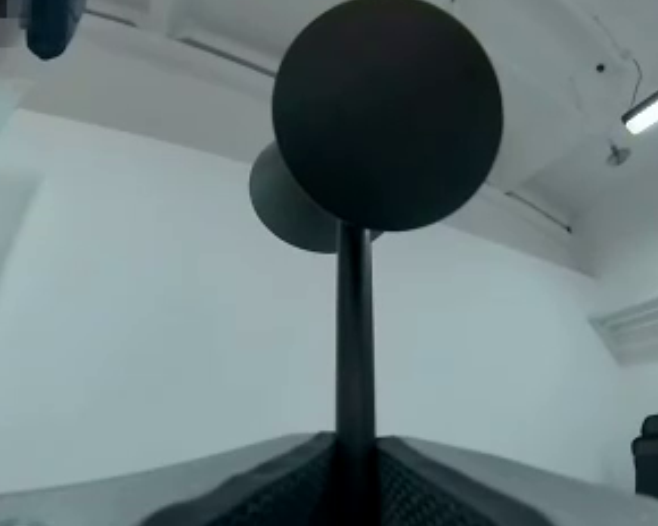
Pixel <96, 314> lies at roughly 4 feet from the camera.
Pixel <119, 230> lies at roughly 4 feet from the camera.
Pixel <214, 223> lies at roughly 5 feet from the camera.
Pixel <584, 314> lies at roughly 8 feet from the camera.
